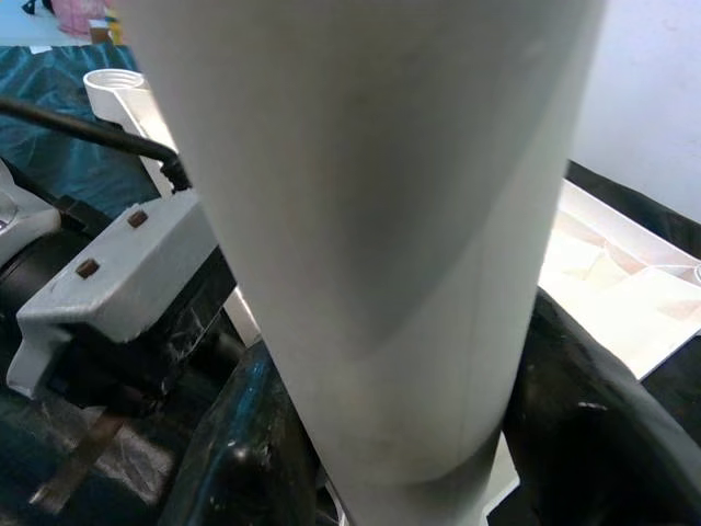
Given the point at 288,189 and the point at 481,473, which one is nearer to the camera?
the point at 288,189

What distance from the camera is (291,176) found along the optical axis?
0.05 meters

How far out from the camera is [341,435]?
0.199 feet

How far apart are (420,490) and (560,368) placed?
0.090 ft

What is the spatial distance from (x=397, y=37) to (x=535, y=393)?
1.94 inches

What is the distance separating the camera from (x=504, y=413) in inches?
2.64

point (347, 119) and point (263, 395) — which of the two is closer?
point (347, 119)

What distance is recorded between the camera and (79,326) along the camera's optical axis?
4.08 inches

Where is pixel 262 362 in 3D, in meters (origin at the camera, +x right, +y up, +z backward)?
(-0.014, -0.016, -0.069)

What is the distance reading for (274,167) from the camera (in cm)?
4.6

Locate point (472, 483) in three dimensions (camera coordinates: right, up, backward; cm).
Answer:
(2.0, -3.7, -7.2)

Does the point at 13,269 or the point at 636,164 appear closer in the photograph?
the point at 13,269

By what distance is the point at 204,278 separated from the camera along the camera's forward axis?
10.1 centimetres

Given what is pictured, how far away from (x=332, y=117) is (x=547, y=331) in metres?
0.05

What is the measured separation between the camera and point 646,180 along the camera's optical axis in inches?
21.68

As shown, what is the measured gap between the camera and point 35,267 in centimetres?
12.8

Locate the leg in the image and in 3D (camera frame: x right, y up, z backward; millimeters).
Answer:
(372, 219), at (2, 4, -48)

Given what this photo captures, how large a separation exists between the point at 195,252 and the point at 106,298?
0.89 inches
